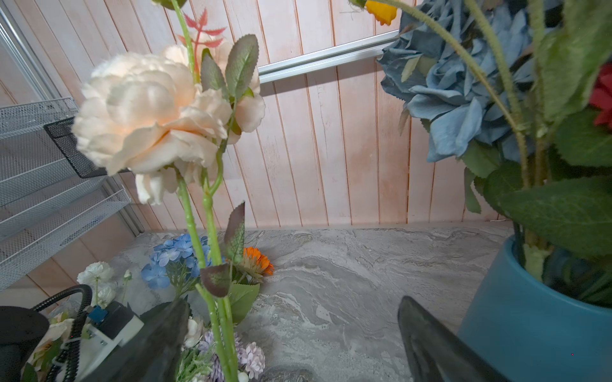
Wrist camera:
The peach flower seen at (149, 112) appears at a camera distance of 9.5 centimetres.
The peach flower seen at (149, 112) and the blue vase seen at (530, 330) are 27.1 centimetres apart.
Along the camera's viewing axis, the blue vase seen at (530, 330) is 15.2 centimetres out.
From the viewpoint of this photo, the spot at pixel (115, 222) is 75.0 centimetres away.
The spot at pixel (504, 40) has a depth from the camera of 12.2 centimetres.
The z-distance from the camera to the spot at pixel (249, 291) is 41.6 centimetres.
